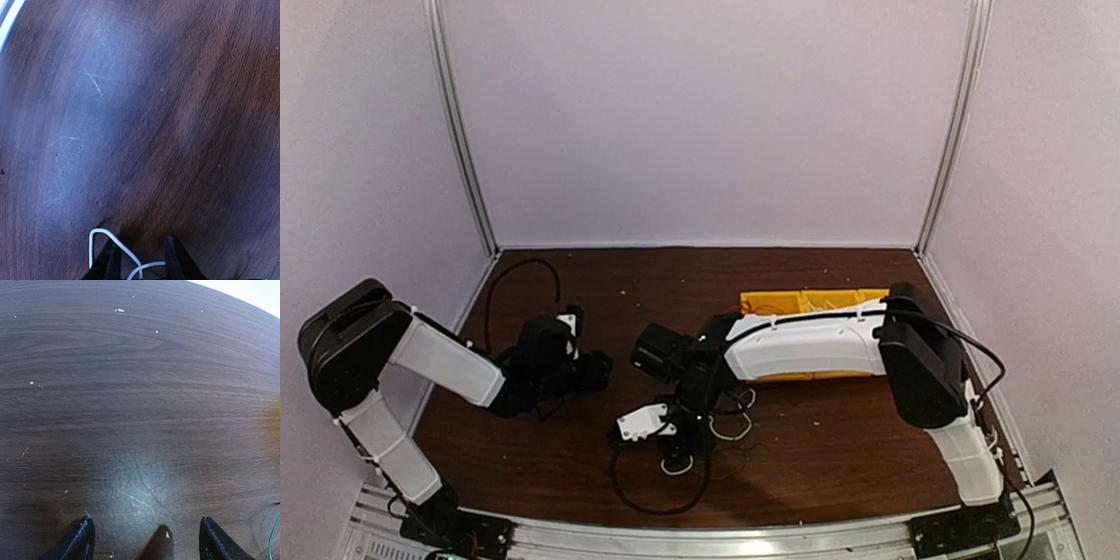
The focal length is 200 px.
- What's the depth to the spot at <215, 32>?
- about 3.5 inches
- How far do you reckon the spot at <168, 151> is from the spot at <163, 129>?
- about 0.4 inches
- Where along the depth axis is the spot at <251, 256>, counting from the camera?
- about 3.7 inches
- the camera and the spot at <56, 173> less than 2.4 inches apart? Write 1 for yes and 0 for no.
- 0
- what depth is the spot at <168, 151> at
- about 3.7 inches
